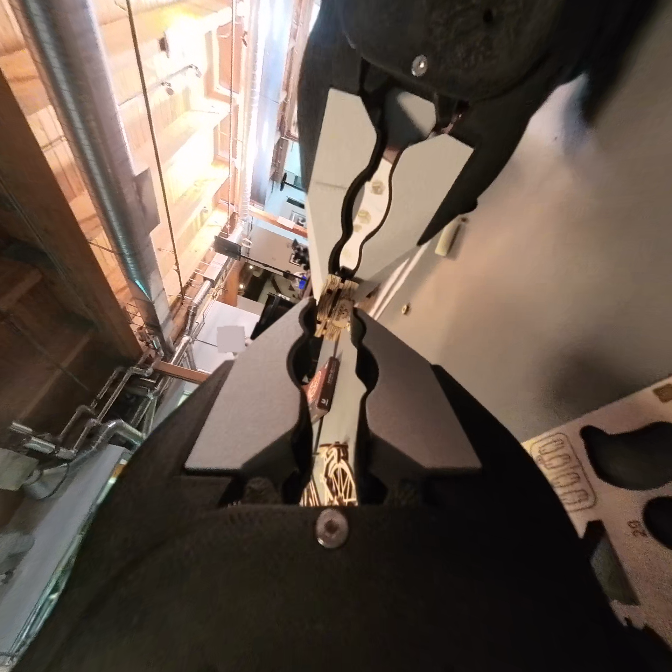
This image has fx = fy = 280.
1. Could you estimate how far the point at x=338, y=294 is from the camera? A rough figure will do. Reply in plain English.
Looks like 14 cm.
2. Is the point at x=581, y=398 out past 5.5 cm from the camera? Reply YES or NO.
YES
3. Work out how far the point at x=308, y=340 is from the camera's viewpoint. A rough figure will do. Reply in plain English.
11 cm from the camera.
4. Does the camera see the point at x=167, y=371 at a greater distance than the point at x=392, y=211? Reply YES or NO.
YES
